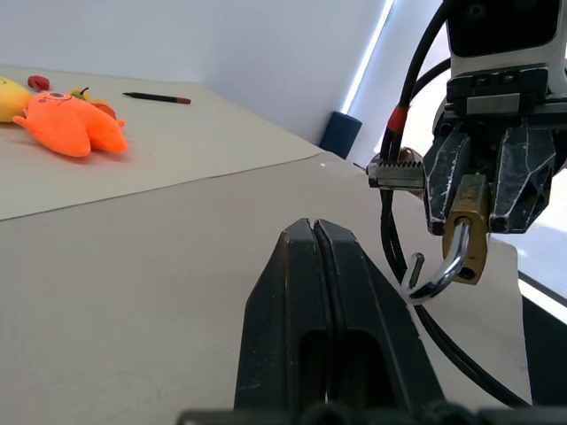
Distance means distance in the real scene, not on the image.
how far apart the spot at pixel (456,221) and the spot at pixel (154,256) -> Just about 23.4 cm.
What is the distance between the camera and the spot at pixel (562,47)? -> It's about 13.7 cm away.
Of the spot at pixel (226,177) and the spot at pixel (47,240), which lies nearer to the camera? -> The spot at pixel (47,240) is closer.
